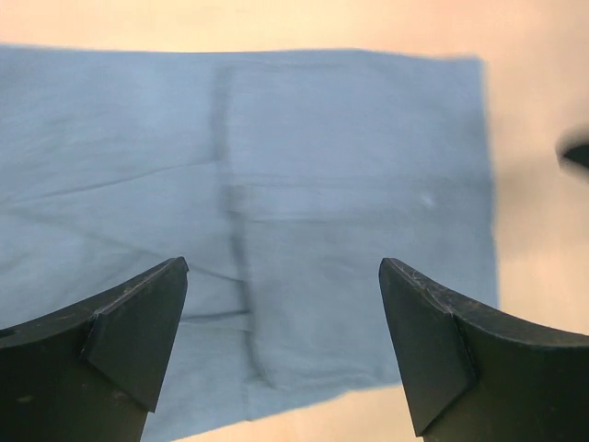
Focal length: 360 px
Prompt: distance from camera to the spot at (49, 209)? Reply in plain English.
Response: That's 23.8 centimeters.

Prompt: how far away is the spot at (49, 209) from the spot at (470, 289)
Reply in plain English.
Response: approx 32.6 centimeters

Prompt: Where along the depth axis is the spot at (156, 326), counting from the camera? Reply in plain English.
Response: 11.9 centimeters from the camera.

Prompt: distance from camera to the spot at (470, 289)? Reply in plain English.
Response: The depth is 30.3 centimeters.

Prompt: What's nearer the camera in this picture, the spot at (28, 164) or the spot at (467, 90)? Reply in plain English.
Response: the spot at (28, 164)

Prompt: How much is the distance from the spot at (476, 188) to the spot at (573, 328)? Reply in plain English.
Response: I'd say 16.3 centimeters.

